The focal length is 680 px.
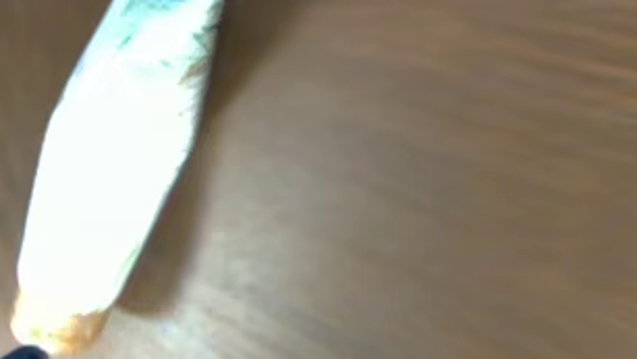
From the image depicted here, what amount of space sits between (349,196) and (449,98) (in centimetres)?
5.9

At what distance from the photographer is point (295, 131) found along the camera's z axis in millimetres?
284

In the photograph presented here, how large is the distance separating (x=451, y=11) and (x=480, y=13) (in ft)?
0.036

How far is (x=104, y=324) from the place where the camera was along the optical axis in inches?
14.05

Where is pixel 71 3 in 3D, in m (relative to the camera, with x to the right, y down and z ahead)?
(-0.132, -0.095, 0.360)

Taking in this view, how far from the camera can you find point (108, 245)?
32.4 cm

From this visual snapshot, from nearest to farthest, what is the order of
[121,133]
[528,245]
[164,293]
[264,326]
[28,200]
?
[528,245]
[121,133]
[264,326]
[164,293]
[28,200]

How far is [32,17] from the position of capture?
382 mm

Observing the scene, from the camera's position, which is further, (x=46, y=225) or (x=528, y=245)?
(x=46, y=225)

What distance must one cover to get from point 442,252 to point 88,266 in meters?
0.172

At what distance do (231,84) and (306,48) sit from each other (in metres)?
0.045

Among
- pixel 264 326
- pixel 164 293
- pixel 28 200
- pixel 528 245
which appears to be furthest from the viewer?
pixel 28 200

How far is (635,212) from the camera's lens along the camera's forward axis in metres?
0.210

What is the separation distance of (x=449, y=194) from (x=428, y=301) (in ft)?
0.142

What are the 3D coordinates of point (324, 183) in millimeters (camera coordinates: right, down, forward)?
(3, 1, 279)

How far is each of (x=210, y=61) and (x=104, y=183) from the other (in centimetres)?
7.2

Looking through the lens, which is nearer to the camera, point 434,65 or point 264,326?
point 434,65

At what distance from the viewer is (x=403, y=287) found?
26.5 centimetres

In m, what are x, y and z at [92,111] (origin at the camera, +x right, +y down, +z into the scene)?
(-0.095, -0.029, 0.285)

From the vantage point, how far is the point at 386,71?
0.254 metres

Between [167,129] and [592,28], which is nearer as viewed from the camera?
[592,28]

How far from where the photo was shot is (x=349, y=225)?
0.275m

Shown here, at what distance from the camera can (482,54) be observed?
0.231m
